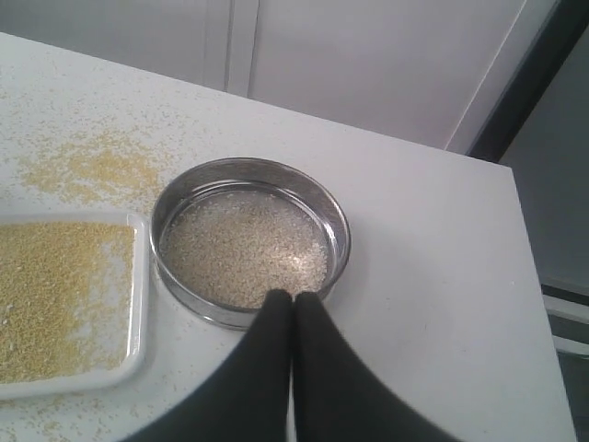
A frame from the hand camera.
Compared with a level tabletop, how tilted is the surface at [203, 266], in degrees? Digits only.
0

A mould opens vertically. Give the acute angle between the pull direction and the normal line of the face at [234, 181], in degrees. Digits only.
69

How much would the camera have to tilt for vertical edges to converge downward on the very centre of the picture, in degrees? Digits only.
42

